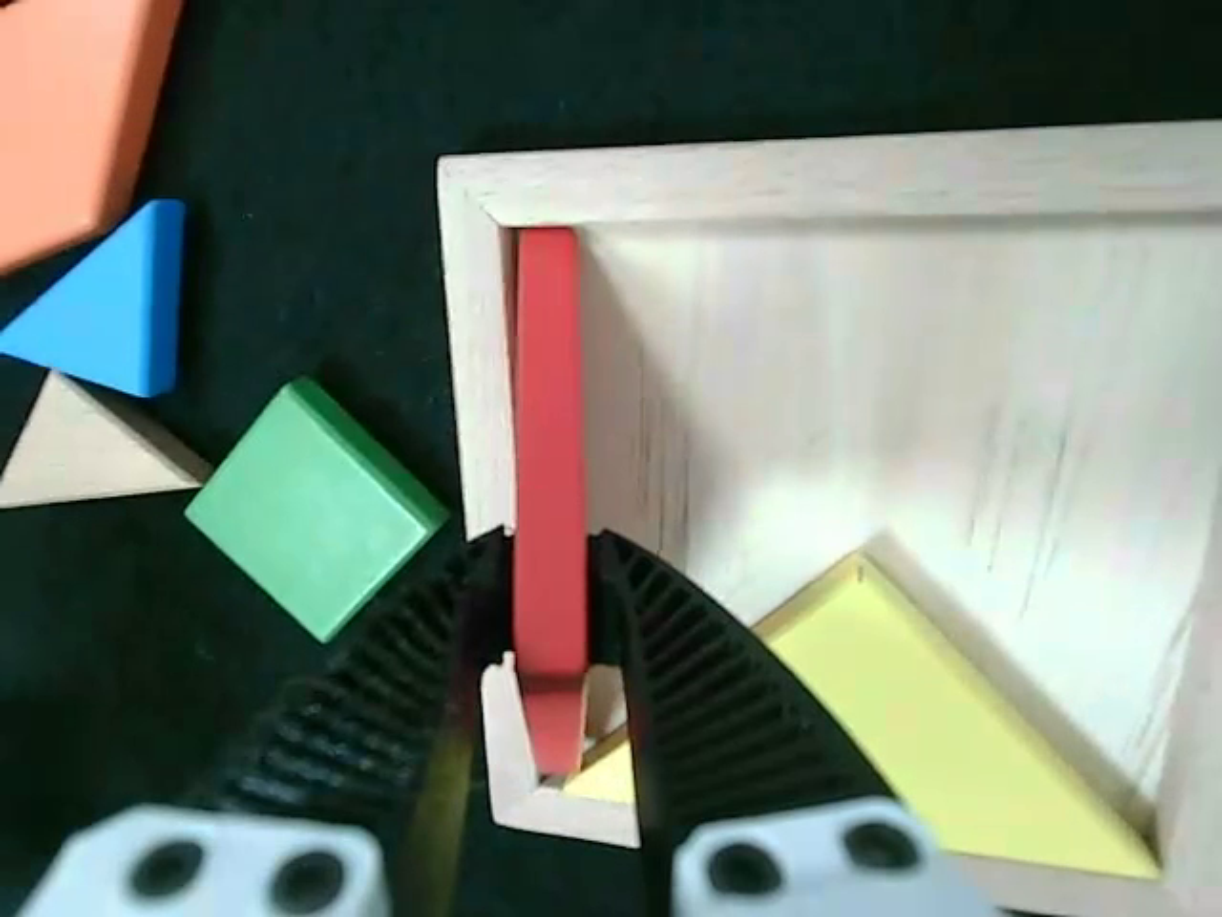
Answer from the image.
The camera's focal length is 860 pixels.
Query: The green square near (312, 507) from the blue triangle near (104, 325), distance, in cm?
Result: about 5 cm
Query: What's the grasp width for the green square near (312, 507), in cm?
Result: about 3 cm
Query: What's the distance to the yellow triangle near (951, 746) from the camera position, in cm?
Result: about 14 cm
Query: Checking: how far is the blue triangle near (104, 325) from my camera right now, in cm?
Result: about 15 cm
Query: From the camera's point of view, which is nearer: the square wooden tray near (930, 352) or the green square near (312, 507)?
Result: the square wooden tray
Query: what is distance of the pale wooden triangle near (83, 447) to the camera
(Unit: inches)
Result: about 6 in
